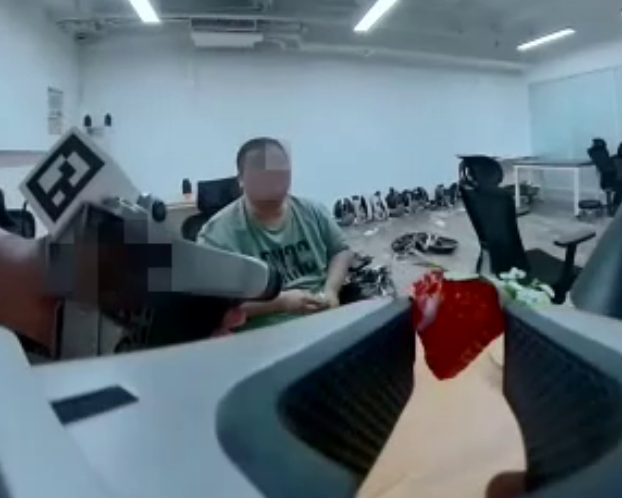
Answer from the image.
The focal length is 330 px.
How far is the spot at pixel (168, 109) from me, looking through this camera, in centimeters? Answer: Somewhere near 476.1 centimeters.
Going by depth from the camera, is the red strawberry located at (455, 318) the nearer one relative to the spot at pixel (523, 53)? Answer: Yep
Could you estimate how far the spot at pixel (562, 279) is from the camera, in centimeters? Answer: Its depth is about 130.6 centimeters.
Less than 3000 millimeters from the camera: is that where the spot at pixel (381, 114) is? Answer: Nope
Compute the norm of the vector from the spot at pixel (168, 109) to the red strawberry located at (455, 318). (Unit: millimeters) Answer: Estimated: 5481 millimeters.
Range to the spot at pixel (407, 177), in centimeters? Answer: Roughly 547.8 centimeters from the viewpoint.
